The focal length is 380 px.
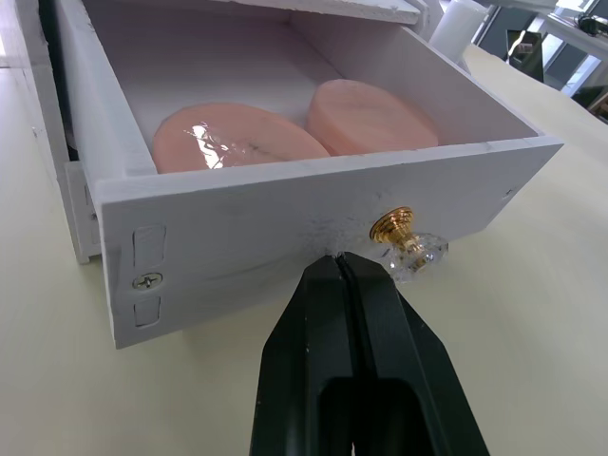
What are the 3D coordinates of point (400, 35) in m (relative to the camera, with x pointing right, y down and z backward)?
(0.047, -0.094, -0.182)

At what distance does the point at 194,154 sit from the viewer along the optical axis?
0.100 meters

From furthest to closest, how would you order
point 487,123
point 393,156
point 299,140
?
point 487,123 > point 299,140 > point 393,156

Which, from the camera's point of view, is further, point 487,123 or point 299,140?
point 487,123

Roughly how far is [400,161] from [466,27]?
206 mm

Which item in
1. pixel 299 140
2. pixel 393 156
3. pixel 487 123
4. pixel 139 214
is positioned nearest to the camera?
pixel 139 214

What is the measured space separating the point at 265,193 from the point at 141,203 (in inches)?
0.85

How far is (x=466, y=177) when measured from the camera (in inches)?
4.14

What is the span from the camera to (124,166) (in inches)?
2.49

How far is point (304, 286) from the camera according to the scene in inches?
3.17

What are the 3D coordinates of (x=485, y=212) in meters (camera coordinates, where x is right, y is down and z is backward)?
(0.068, -0.006, -0.138)

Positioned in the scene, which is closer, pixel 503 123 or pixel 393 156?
pixel 393 156

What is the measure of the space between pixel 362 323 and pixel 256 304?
0.039 m

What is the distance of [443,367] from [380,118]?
0.346ft

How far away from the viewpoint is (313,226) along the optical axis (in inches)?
3.33

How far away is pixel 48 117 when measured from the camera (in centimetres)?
10.2

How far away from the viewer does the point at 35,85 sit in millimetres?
94

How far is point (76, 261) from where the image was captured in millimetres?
165

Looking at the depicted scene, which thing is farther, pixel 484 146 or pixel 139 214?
pixel 484 146

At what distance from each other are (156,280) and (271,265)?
26 mm

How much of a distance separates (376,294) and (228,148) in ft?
0.192

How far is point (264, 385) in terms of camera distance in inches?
2.46

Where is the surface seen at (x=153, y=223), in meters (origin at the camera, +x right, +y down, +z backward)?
(-0.025, -0.001, -0.062)
